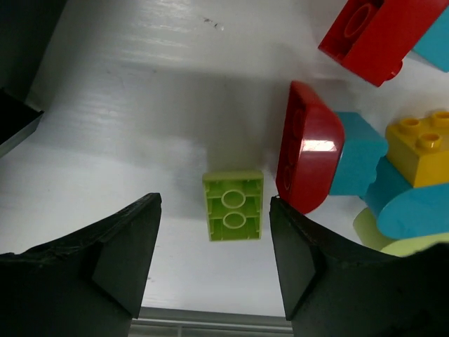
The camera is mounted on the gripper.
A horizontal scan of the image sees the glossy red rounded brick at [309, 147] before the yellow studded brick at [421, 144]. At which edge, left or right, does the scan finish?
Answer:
right
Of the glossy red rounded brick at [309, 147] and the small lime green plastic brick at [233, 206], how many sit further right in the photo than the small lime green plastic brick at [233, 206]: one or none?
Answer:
one
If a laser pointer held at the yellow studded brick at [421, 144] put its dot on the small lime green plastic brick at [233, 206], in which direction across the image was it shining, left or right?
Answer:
left
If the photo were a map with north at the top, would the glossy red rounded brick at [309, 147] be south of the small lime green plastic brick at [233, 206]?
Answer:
no
